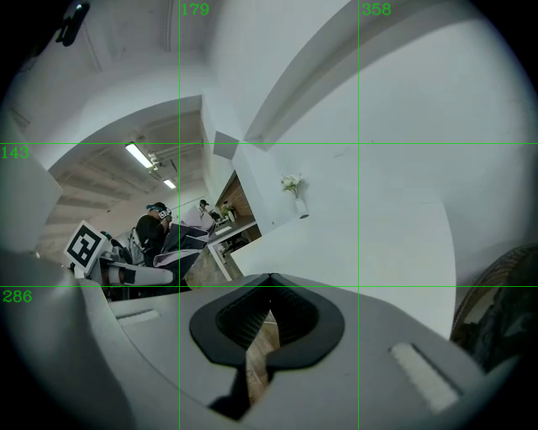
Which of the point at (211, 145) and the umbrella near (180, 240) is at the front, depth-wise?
The umbrella near (180, 240), it seems.
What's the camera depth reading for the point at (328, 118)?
It's 491 mm away.
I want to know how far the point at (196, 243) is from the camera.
It's about 224 mm away.
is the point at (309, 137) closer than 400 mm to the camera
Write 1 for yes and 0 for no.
0
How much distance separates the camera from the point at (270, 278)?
Looks like 100 mm.
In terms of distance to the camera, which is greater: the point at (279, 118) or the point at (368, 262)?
The point at (279, 118) is the farther one.
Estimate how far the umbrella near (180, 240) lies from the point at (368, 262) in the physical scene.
Around 415 mm.
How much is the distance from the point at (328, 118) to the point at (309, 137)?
Roughly 153 mm.
